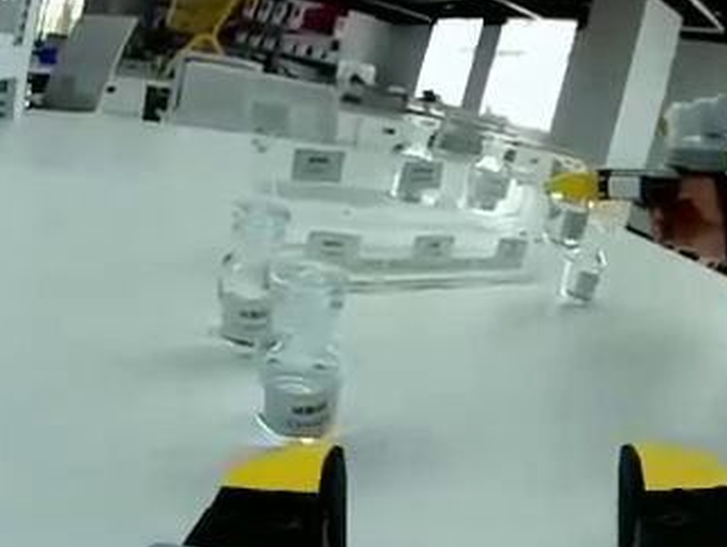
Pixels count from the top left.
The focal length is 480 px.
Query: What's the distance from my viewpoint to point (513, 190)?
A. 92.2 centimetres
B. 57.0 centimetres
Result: B.
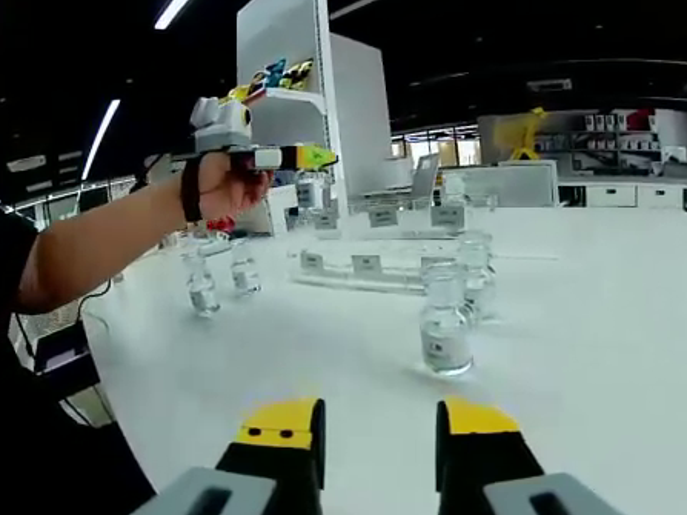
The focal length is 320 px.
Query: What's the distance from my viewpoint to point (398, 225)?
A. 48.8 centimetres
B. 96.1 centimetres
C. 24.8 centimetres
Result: A.
